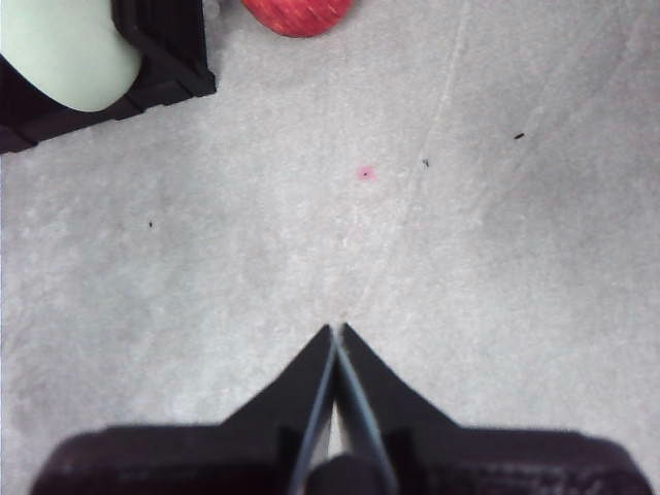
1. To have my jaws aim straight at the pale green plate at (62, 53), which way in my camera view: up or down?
up
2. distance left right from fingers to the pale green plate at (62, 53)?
left by 13.7cm
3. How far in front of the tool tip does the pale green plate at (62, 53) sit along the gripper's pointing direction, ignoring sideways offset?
13.6cm
